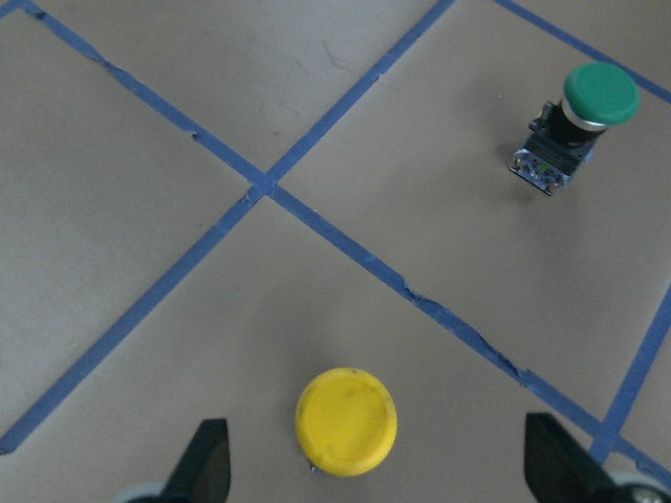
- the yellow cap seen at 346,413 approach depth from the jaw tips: 20 millimetres.
